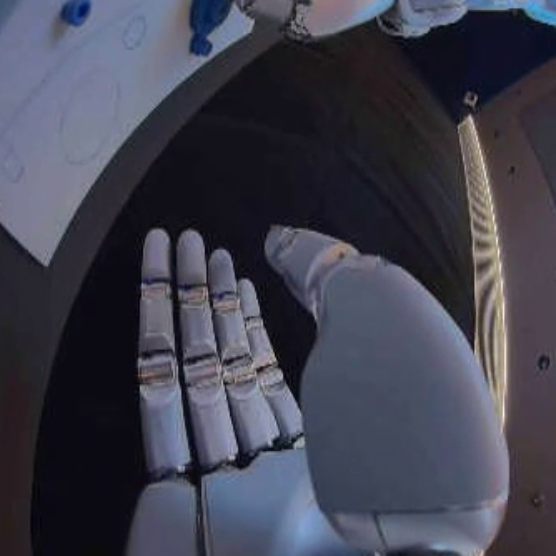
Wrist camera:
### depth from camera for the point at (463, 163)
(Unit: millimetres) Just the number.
1961

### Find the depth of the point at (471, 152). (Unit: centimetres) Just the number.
187.2

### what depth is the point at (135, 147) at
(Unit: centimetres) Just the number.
21.9

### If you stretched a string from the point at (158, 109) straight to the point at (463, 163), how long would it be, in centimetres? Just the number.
304.0

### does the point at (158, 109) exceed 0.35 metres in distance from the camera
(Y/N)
N.

